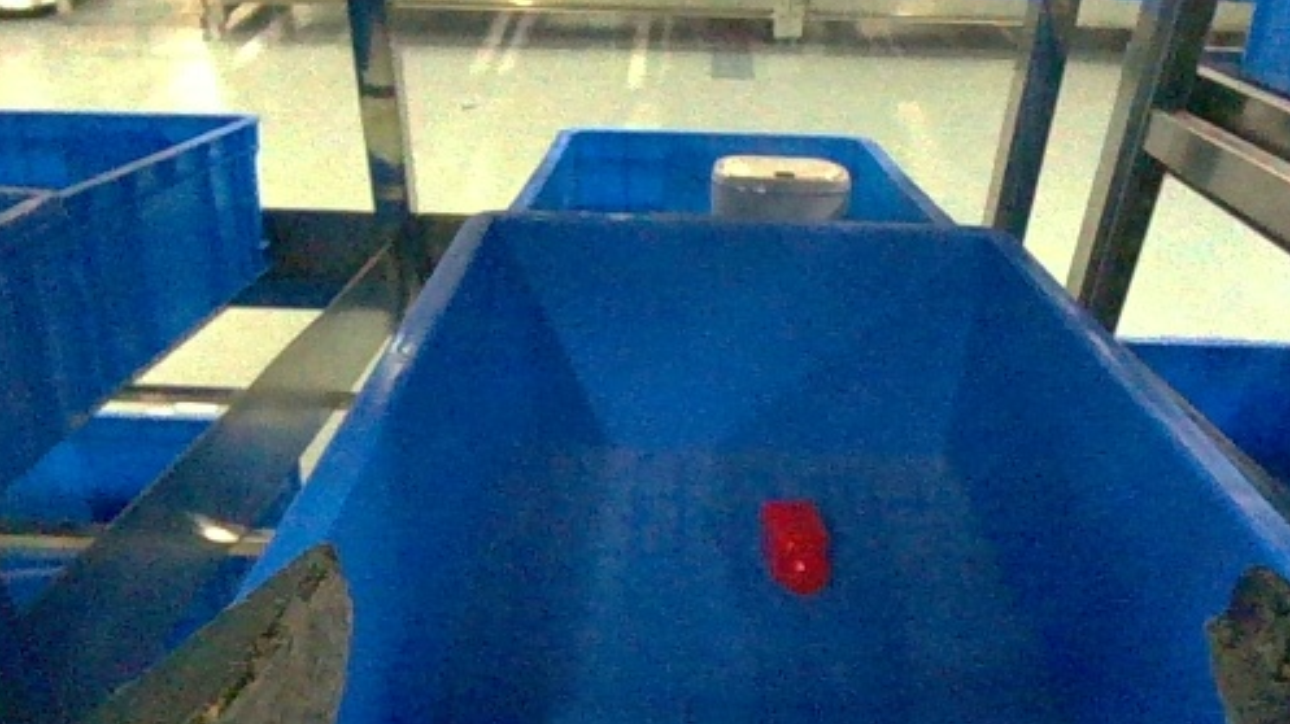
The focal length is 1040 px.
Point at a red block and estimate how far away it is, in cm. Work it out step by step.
Location: (800, 543)
Edges: (793, 502), (801, 595)
Size in the image = sqrt((801 - 793)^2 + (595 - 502)^2) = 93 px
Physical size: about 5.7 cm
Distance from the camera = focal length * physical size / size in the image = 1040 * 5.7 / 93 = 63.7 cm
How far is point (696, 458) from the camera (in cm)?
73.3
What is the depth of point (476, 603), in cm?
58.0
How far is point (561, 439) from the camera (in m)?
0.732
